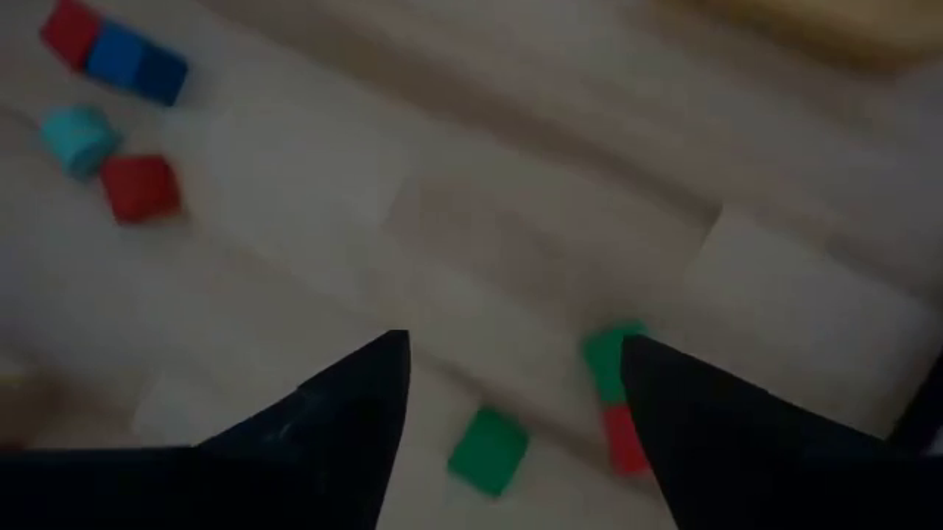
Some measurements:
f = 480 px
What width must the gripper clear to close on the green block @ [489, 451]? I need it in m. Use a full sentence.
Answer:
The green block @ [489, 451] measures 0.03 metres across.
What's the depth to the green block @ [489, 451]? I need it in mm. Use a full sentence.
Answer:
From where the picture was taken, the green block @ [489, 451] is about 238 millimetres away.
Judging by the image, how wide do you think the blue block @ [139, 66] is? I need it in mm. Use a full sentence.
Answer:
The real width of the blue block @ [139, 66] is roughly 28 millimetres.
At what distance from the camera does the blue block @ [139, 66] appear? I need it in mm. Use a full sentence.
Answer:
The blue block @ [139, 66] lies at roughly 257 millimetres from the camera.
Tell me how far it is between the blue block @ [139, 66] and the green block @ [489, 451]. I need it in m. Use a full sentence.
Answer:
The estimated distance from the green block @ [489, 451] to the blue block @ [139, 66] is 0.27 metres.
